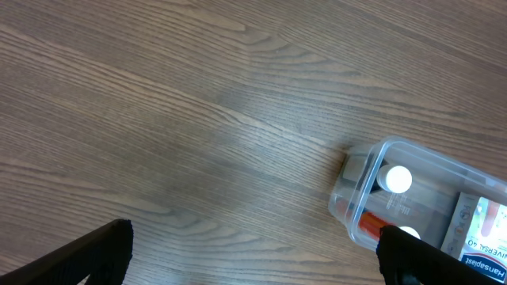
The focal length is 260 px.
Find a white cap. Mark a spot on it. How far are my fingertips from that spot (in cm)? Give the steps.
Where the fingertips would meet: pixel (252, 234), depth ≈ 9.5 cm
White cap: pixel (393, 175), depth ≈ 27.3 cm
Forward = object depth - fingertip depth = 27.3 - 9.5 = 17.8 cm
Right of the fingertips ≈ 14.9 cm
Down from the fingertips ≈ 0.1 cm
Distance = sqrt(forward^2 + right^2 + down^2) = sqrt(17.8^2 + 14.9^2 + 0.1^2) = 23.2 cm
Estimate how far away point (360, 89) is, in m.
0.389
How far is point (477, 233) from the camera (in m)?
0.365
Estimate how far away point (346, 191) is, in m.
0.344
